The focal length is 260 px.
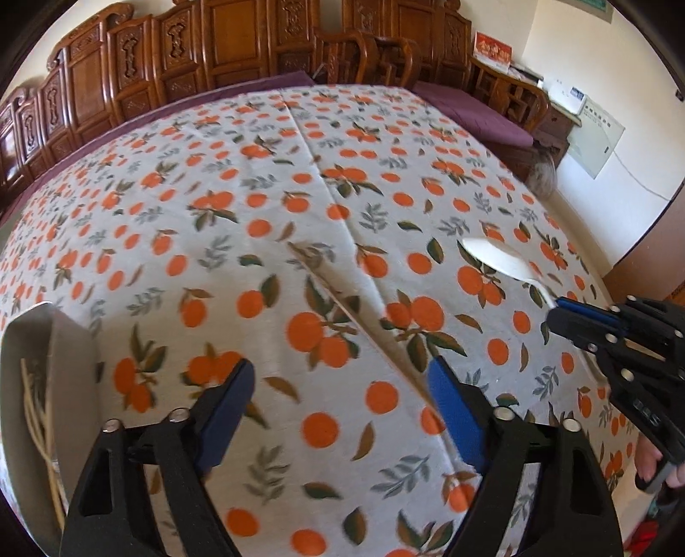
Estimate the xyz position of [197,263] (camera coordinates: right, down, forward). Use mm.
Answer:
(-116, -23, 187)

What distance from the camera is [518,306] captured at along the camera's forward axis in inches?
7.57

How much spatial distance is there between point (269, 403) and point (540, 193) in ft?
5.722

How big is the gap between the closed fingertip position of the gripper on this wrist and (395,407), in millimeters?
51

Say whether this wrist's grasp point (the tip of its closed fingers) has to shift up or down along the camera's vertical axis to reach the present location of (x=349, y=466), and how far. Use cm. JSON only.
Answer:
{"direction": "down", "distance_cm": 6.6}

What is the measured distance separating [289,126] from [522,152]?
3.195ft

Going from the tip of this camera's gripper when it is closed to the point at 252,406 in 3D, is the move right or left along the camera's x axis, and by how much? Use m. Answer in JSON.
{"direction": "left", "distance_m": 0.053}

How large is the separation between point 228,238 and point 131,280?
98mm

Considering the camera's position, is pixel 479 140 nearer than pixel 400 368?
No

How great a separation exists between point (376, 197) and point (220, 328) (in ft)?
0.592

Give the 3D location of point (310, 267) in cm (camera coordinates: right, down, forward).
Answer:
(-2.3, -1.8, 19.3)

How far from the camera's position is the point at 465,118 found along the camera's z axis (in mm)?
644

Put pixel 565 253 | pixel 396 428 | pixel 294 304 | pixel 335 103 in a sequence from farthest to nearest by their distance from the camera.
pixel 335 103
pixel 565 253
pixel 294 304
pixel 396 428

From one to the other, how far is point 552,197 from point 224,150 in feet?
5.807

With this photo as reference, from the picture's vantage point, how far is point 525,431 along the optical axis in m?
0.057

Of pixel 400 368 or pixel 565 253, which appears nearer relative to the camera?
pixel 400 368

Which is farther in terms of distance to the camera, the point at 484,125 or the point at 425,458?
the point at 484,125

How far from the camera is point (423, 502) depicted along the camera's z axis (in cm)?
11.5

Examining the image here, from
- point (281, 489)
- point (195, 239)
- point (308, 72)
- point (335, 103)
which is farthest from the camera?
point (308, 72)

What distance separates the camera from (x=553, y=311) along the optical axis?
12.7 centimetres

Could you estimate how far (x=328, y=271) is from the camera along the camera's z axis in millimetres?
193

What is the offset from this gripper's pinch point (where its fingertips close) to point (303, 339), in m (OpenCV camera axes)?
(-0.024, -0.004, 0.035)

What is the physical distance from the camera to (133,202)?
0.223 m

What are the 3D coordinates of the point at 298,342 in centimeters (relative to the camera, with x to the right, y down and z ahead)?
(-2.8, 3.2, 16.4)

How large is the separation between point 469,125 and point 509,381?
81.8cm

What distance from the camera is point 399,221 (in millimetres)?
226

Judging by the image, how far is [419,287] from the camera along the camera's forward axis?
0.631 feet
